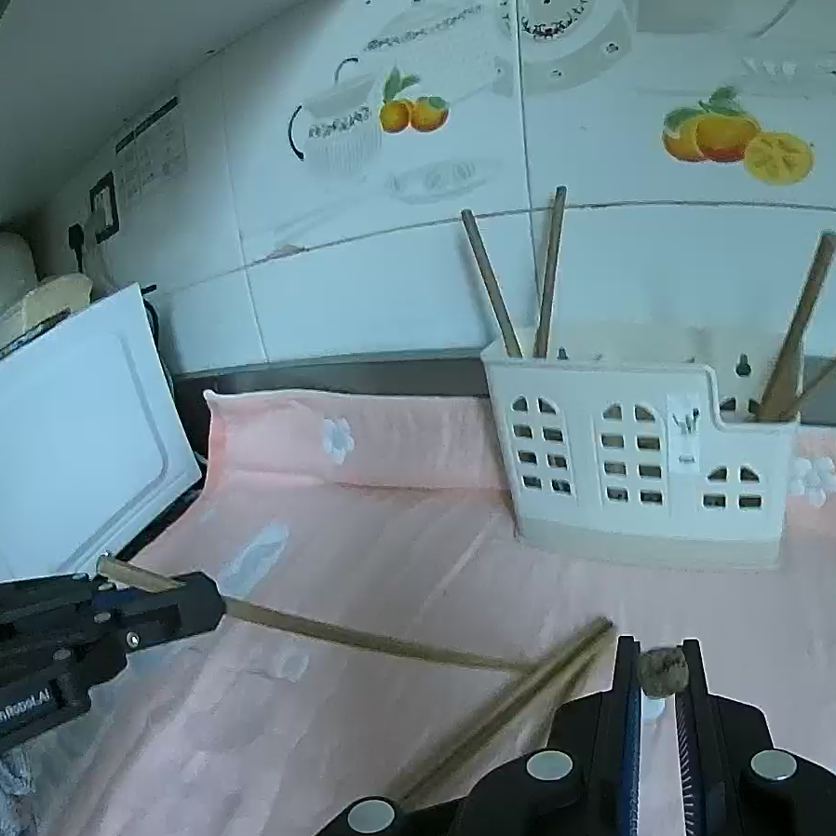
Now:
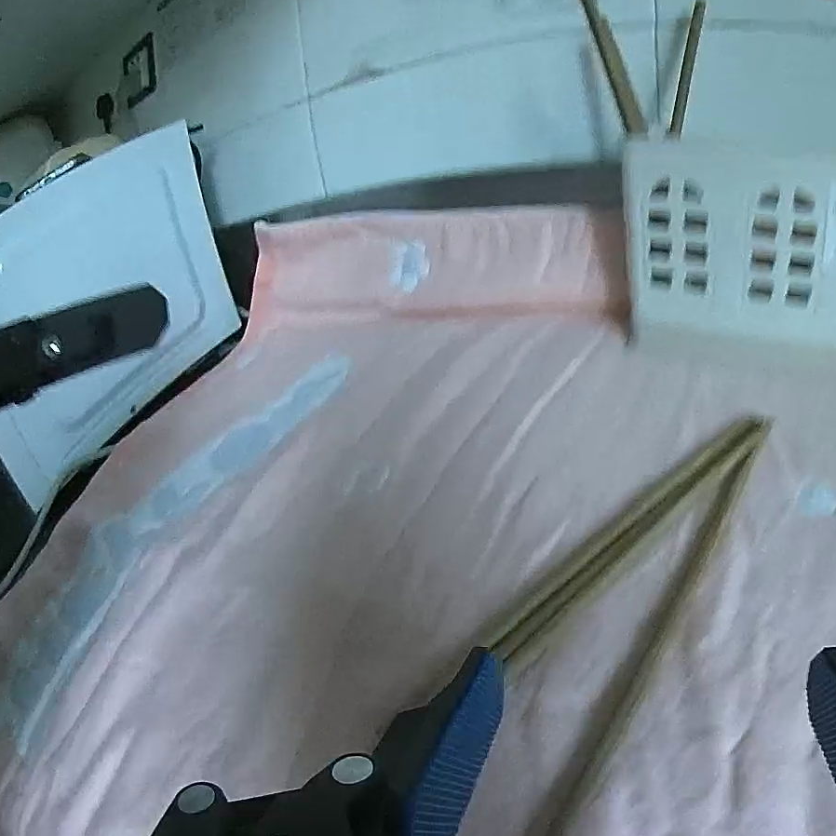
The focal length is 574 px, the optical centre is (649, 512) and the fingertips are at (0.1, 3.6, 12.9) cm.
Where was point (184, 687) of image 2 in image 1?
[161, 824]
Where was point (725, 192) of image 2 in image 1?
[574, 409]
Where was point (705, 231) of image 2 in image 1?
[562, 442]
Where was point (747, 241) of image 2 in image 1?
[598, 452]
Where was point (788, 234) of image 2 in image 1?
[634, 445]
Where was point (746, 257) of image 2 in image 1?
[600, 466]
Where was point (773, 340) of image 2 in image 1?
[636, 534]
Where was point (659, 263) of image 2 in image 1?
[528, 469]
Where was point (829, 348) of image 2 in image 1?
[689, 540]
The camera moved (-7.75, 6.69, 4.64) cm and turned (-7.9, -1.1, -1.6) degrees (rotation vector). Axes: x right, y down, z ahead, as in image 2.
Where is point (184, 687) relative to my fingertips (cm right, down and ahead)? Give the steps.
Same point in image 1: (161, 824)
Lens distortion: too large to triangulate
Depth ~ 18.2 cm
Right of the camera ~ -20.5 cm
Down from the camera ~ 7.7 cm
Offset = (right, down, depth) - fingertips = (-20.5, 7.7, 18.2) - (0.1, 3.6, 12.9) = (-20.6, 4.1, 5.3) cm
Between the fingers? no
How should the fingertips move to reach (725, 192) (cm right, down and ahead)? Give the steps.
Same point in image 1: (574, 409)
Lens distortion: too large to triangulate
Depth ~ 27.8 cm
Right of the camera ~ 4.2 cm
Down from the camera ~ -17.6 cm
Offset = (right, down, depth) - fingertips = (4.2, -17.6, 27.8) - (0.1, 3.6, 12.9) = (4.1, -21.2, 14.9) cm
Between the fingers? no
